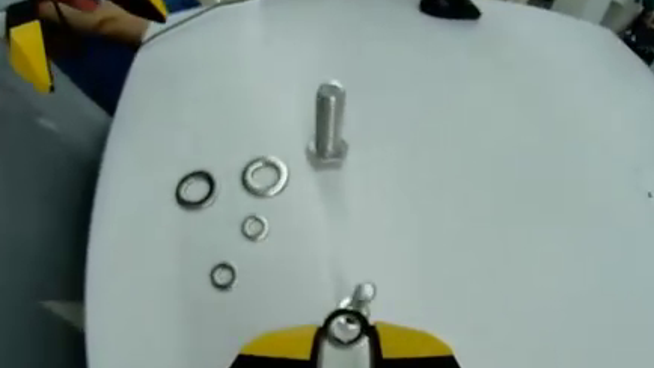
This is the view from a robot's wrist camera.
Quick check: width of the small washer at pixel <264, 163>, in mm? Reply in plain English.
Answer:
Measured across, the small washer at pixel <264, 163> comes to 34 mm.
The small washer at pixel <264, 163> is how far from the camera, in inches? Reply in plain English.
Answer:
The z-distance from the camera to the small washer at pixel <264, 163> is 9.8 in.
